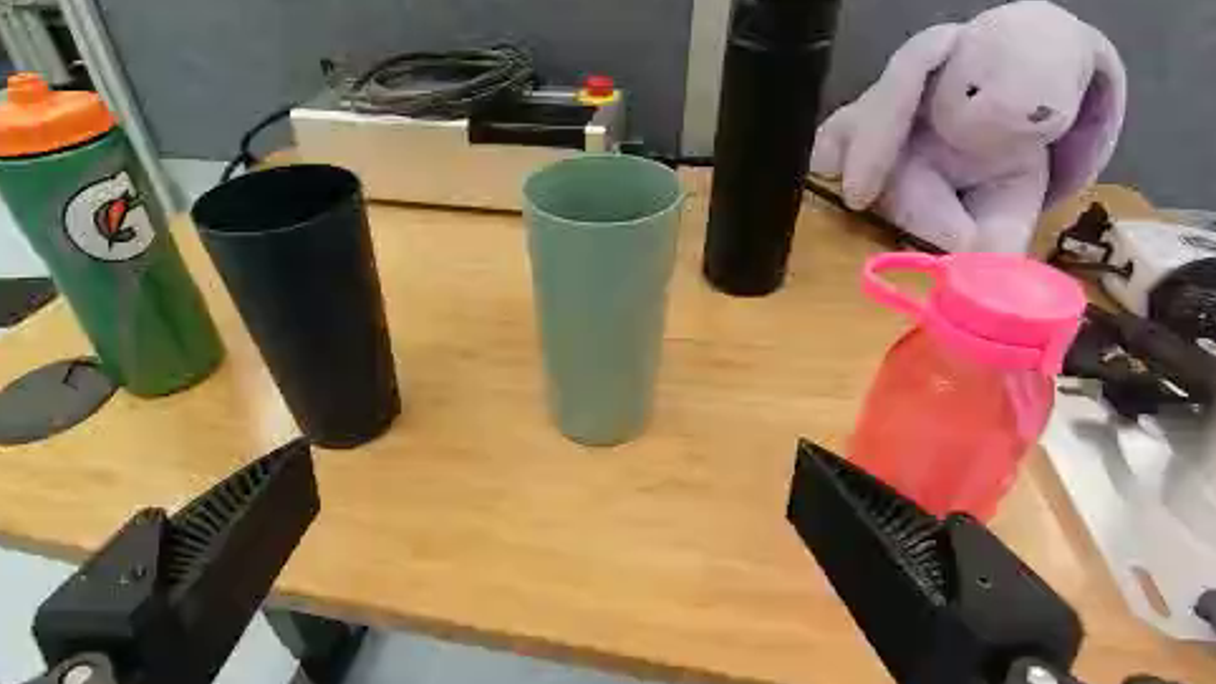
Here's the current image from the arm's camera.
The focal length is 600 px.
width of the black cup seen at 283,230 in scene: 7.4 centimeters
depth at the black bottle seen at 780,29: 38.2 centimeters
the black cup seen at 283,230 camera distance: 28.5 centimeters
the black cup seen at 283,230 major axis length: 16.9 centimeters
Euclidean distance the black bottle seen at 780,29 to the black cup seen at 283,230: 32.2 centimeters
